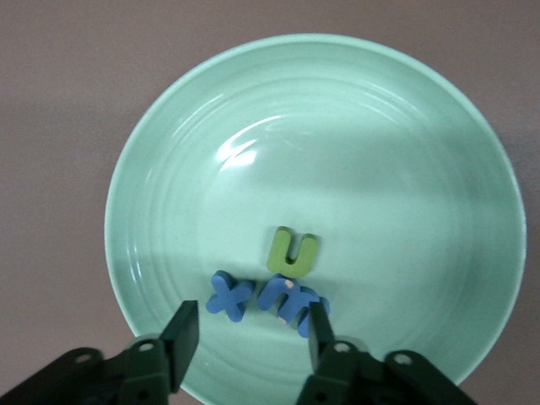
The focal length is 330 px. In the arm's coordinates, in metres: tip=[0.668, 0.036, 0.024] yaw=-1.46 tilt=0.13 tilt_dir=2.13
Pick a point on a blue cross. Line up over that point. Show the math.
Blue cross: at (230, 296)
Where the gripper would land: (259, 308)
Offset right in the picture ≈ -0.015 m
Offset up in the picture ≈ 0.010 m
Picture right, in the arm's axes = (cos(yaw), sin(yaw)) = (cos(-1.46), sin(-1.46)) = (0.111, -0.994)
Picture up, in the arm's axes = (-sin(yaw), cos(yaw)) = (0.994, 0.111)
Move = offset right × picture right + offset up × picture up = -0.015 × (0.111, -0.994) + 0.010 × (0.994, 0.111) = (0.008, 0.016) m
Target = tip + move = (0.668, 0.036) + (0.008, 0.016) = (0.676, 0.052) m
Distance to move = √(0.008² + 0.016²) = 0.018 m
Lined up before moving (within 0.02 m)? 0.018 < 0.02, so yes
